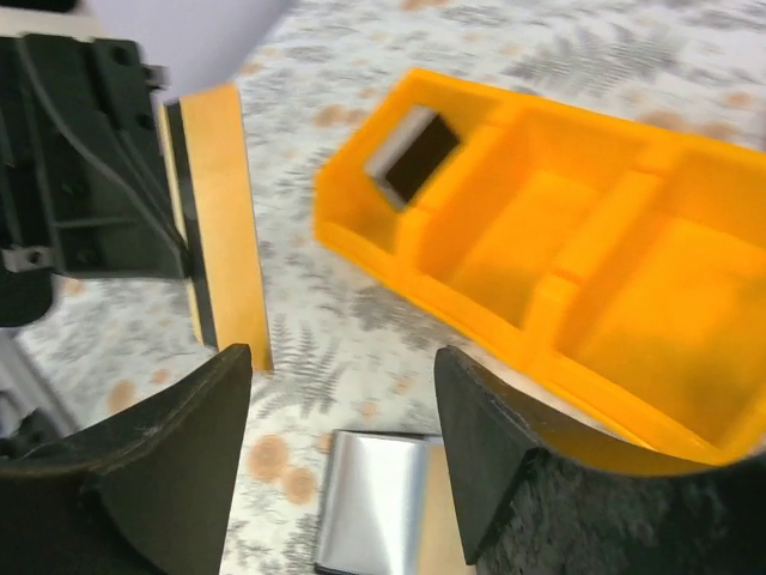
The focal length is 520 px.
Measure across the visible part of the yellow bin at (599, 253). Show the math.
True size ~ 19.5 cm
Edges: (544, 387), (614, 117)
Size in the image = sqrt((614 - 544)**2 + (387 - 117)**2) = 279 px
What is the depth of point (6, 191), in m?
0.227
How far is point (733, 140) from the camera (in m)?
0.395
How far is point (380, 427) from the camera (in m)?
0.411
